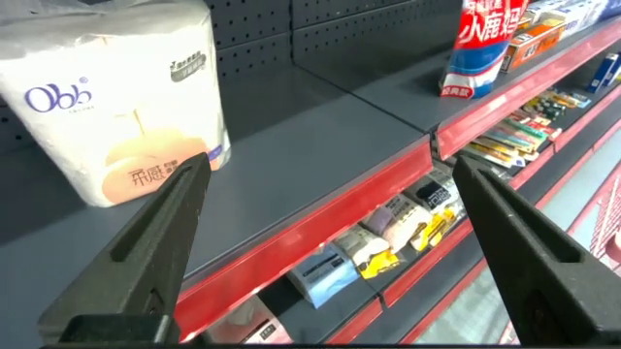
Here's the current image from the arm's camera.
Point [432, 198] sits 77.2 cm from the camera.
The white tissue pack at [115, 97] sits 26.3 cm from the camera.
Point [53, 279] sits 27.1 cm from the camera.
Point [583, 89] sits 131.2 cm from the camera.
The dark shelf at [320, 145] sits 39.5 cm from the camera.
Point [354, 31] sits 65.0 cm from the camera.
